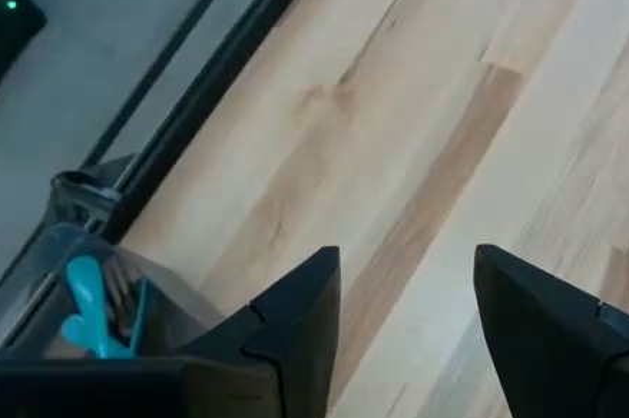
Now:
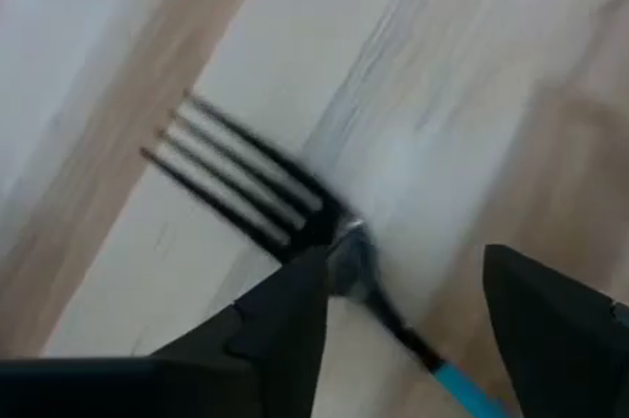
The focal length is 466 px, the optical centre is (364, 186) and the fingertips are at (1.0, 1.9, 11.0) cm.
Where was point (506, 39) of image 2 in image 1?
[595, 226]
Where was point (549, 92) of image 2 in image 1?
[619, 254]
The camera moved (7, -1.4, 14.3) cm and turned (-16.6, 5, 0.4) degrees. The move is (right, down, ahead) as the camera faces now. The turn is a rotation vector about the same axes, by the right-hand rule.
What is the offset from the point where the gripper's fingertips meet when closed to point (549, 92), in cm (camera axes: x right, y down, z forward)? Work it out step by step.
In image 1: (619, 254)
Lens distortion: small, but the shift is too small to rely on once the turn is undone
Depth ≈ 12.8 cm
Right of the camera = (x - centre x) × depth / focal length = (549 - 364) × 12.8 / 466 = 5.1 cm
Down from the camera = (y - centre y) × depth / focal length = (92 - 186) × 12.8 / 466 = -2.6 cm
From the fingertips = (right, down, depth) - fingertips = (5.1, -2.6, 12.8) - (1.0, 1.9, 11.0) = (4.1, -4.5, 1.8) cm
Between the fingers? no
